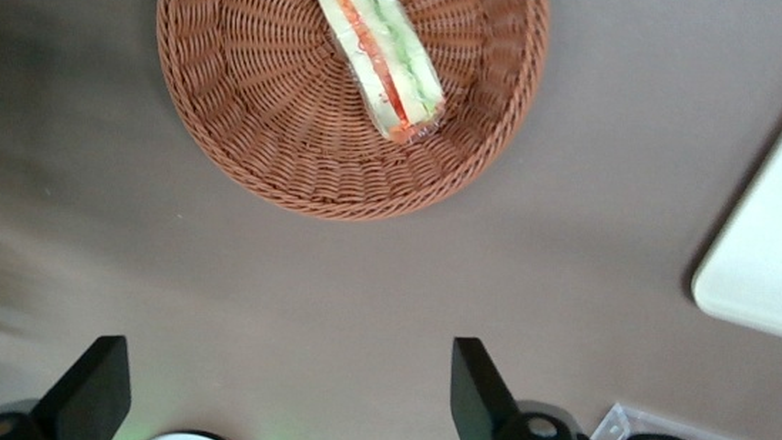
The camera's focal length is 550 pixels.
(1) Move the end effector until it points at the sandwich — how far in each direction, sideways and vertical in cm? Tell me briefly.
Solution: Slide 4cm to the right and 10cm up.
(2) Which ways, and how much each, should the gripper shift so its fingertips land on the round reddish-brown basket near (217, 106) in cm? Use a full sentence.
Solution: The fingertips need to go 9cm to the left, 5cm up and 32cm forward.
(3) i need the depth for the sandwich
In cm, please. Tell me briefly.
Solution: Approximately 38cm.
